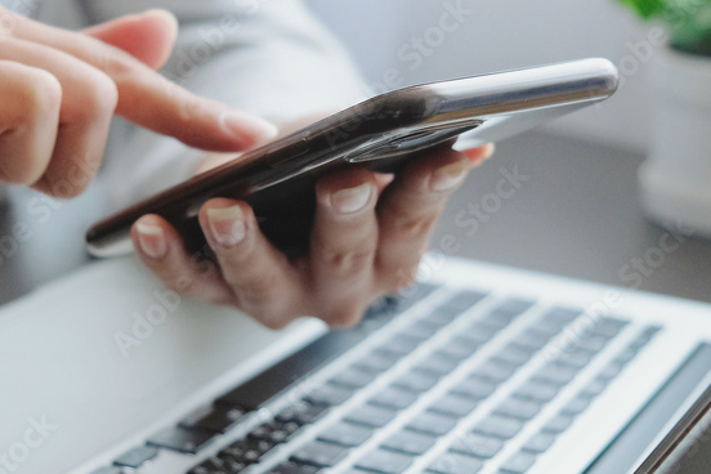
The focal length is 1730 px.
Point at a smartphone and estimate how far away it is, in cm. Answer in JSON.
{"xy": [365, 147], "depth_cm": 46.4}
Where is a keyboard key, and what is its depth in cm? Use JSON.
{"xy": [291, 370], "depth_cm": 57.2}
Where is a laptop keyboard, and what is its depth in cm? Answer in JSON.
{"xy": [370, 439], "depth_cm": 52.2}
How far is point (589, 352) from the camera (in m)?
0.590
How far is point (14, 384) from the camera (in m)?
0.560
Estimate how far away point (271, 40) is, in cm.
78.8
